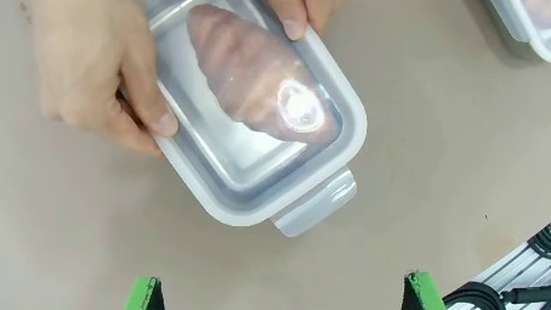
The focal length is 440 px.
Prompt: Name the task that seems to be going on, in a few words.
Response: Handling or closing a food container

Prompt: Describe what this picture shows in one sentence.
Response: Two hands hold a clear lidded container with a brown, ridged, croissant-like item inside, above a plain beige-grey surface, with green-and-black gripper tips at the bottom edge.

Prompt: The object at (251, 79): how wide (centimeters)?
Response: around 6.8 centimeters

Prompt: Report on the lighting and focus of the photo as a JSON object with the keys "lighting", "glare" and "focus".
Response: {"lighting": "bright and fairly even", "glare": "a bright reflection on the container's lid", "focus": "slightly soft"}

